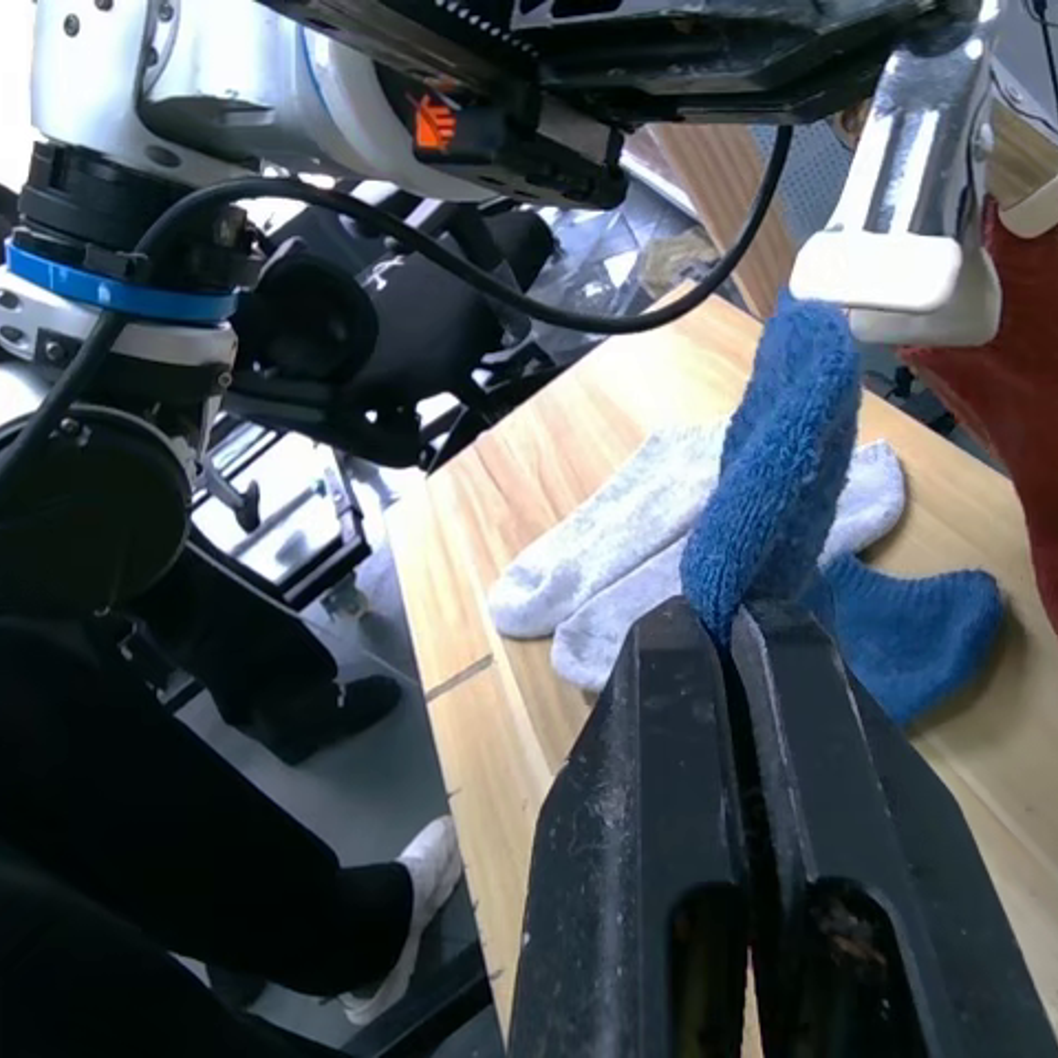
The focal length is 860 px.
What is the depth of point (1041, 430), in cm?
24.1
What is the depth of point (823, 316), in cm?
11.9
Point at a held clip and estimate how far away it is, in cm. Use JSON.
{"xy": [907, 203], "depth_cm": 11.5}
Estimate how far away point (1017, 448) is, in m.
0.255
